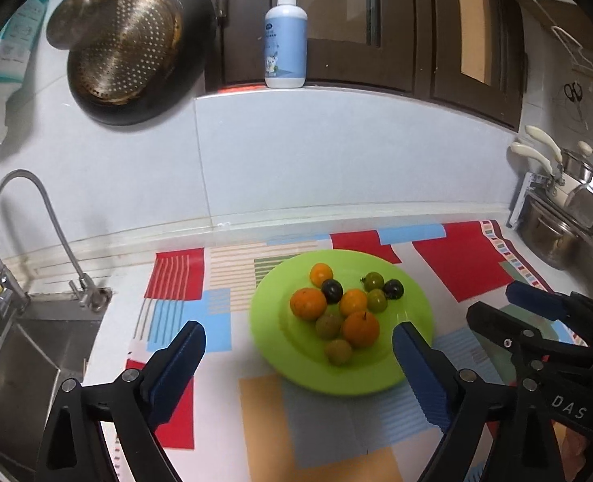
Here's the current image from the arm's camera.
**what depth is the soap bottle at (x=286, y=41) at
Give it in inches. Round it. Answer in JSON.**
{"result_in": 10}

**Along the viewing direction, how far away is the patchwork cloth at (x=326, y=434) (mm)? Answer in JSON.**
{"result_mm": 173}

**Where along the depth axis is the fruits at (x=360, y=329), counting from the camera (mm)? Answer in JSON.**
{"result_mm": 235}

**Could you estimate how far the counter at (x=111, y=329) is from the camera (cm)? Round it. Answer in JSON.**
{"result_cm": 26}

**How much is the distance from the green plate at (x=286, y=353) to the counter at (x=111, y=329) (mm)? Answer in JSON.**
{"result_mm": 248}

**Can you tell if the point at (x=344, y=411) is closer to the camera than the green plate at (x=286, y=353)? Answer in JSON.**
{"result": true}

